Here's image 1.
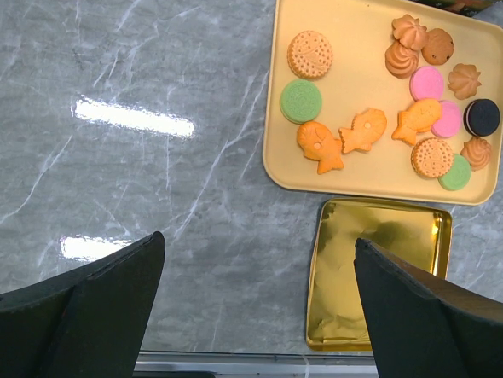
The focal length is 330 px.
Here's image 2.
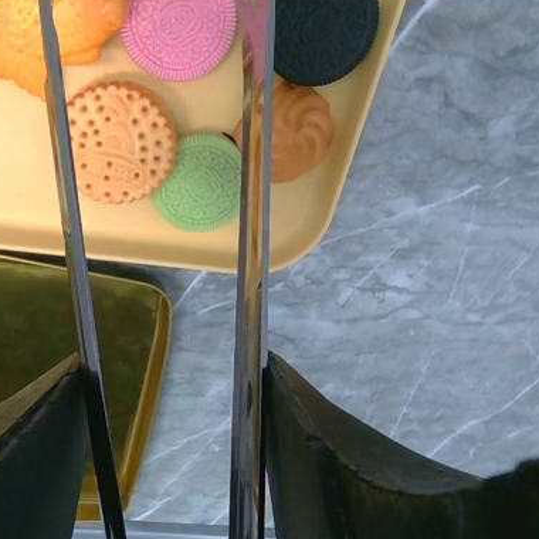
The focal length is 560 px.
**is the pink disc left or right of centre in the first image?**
Right

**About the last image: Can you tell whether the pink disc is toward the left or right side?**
Left

